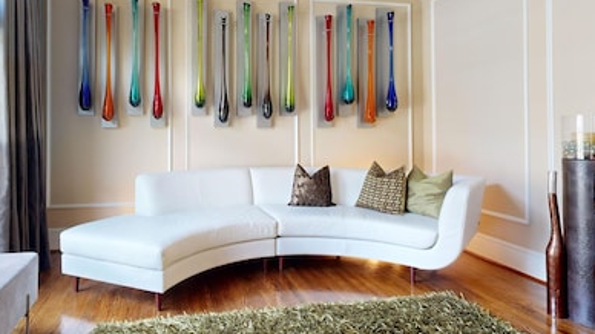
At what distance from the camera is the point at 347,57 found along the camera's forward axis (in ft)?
12.6

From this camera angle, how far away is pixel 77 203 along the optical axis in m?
3.17

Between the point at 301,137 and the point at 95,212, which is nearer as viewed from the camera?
the point at 95,212

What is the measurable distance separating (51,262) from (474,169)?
359 centimetres

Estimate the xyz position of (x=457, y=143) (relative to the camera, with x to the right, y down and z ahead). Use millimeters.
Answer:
(1385, -239, 3848)

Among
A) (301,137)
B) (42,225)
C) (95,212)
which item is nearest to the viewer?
(42,225)

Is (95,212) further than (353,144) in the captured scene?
No

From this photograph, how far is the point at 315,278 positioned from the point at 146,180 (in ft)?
4.80

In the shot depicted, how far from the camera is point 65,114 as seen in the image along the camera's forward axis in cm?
305

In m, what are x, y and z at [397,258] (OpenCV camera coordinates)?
(0.66, 0.62, 3.01)

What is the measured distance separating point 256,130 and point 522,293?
7.40 feet

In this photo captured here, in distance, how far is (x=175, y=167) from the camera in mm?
3442

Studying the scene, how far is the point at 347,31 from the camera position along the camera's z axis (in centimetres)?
383

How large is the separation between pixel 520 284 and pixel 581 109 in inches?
48.8

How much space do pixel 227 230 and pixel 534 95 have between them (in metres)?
2.42

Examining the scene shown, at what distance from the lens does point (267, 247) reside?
2923mm

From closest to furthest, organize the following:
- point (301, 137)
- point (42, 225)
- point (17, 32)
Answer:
1. point (17, 32)
2. point (42, 225)
3. point (301, 137)

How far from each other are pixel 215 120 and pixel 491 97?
231 cm

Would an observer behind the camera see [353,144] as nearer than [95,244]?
No

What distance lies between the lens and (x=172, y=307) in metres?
2.34

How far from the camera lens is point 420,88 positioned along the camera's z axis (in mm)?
4167

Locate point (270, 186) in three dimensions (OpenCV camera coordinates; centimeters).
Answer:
(-26, 16, 348)

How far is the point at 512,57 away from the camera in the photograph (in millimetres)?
3281
